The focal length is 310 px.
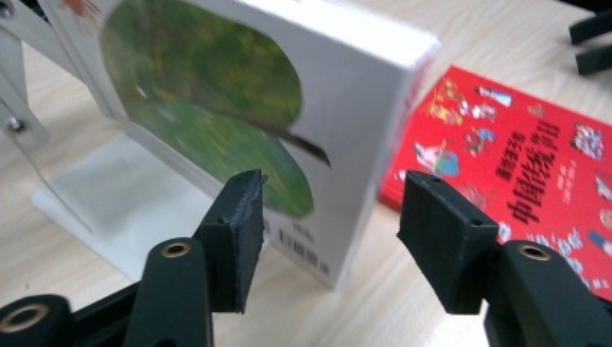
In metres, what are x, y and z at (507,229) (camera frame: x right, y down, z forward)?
(0.115, 0.032, 0.178)

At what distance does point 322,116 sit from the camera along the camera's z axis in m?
0.088

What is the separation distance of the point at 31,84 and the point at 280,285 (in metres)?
0.265

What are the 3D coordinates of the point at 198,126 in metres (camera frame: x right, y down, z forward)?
(-0.048, -0.021, 0.140)

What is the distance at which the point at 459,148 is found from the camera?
0.219 metres

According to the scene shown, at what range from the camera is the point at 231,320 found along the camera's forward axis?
14.9 centimetres

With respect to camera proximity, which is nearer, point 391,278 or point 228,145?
point 228,145

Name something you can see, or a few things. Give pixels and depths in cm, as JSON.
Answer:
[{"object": "red book", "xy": [520, 166], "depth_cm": 21.1}]

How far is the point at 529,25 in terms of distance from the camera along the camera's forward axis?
0.388 m

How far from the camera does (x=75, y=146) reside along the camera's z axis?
211 mm

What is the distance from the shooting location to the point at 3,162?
0.658ft

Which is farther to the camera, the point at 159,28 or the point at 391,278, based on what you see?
the point at 391,278

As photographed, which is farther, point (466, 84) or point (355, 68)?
point (466, 84)

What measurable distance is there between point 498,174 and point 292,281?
0.151 m

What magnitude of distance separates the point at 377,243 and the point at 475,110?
0.147 metres

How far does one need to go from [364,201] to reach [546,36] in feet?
1.361

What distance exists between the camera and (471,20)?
38.7cm

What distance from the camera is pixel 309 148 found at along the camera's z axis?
0.100 metres
